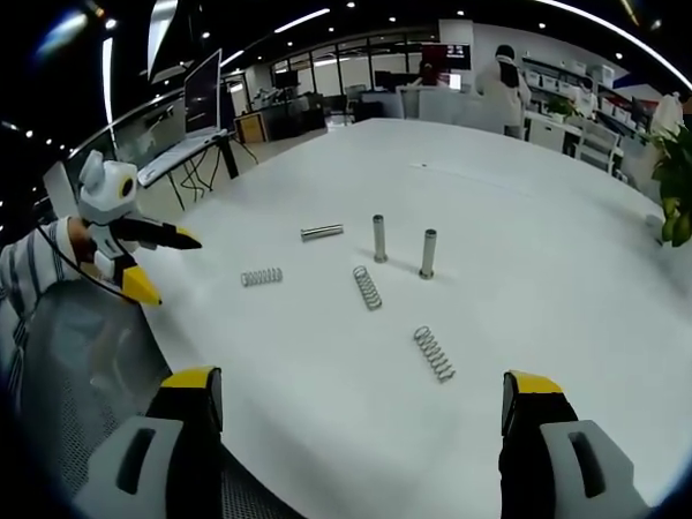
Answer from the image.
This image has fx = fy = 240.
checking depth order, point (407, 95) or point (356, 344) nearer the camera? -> Point (356, 344).
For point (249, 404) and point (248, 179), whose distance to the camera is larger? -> Point (248, 179).
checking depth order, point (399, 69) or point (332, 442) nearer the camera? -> Point (332, 442).
